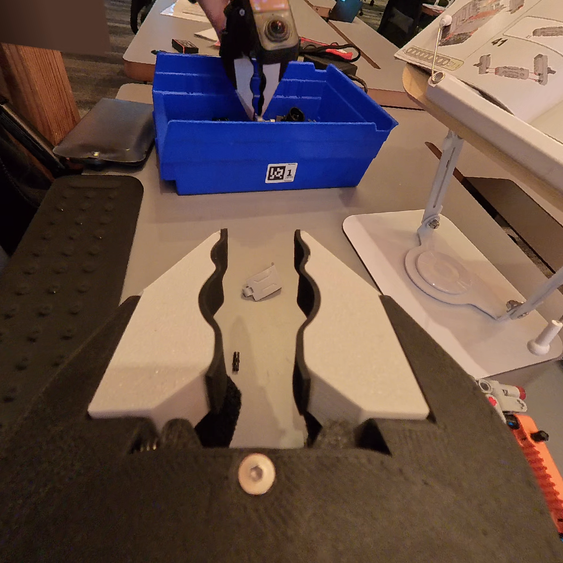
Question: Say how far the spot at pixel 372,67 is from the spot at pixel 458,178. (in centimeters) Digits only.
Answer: 42.5

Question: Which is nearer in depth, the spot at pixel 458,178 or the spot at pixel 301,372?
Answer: spot at pixel 301,372

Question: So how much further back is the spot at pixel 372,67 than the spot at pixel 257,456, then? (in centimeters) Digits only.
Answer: 71.3

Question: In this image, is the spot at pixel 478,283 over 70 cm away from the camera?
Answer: No

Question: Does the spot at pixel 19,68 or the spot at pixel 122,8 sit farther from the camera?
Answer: spot at pixel 122,8

